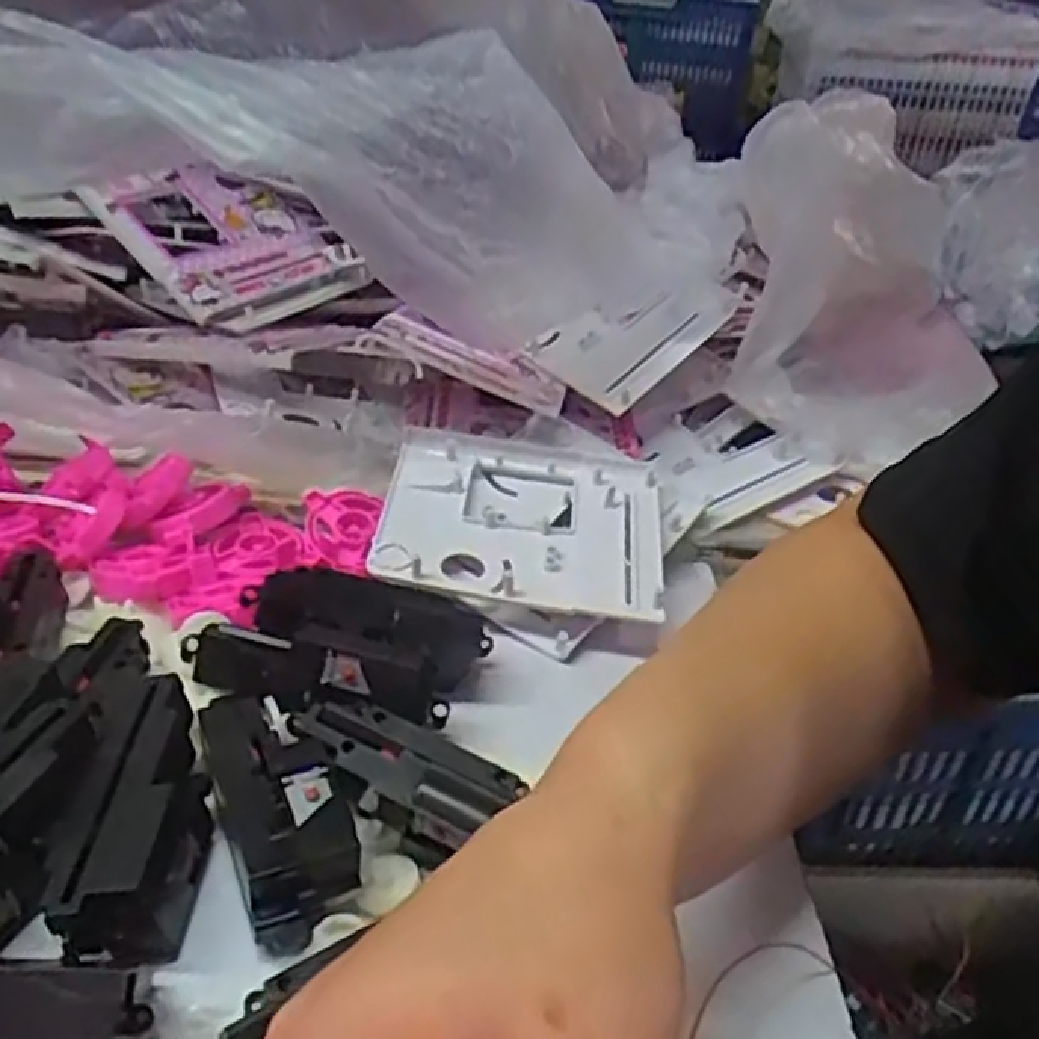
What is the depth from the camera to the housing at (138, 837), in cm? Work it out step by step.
Edges: (170, 674), (83, 964)
Physical span across the view: about 10.3 cm
Span in the image = sqrt((170 - 83)^2 + (964 - 674)^2) = 303 px
Focal length: about 990 px
Distance = focal length * physical span / span in the image = 990 * 10.3 / 303 = 33.7 cm
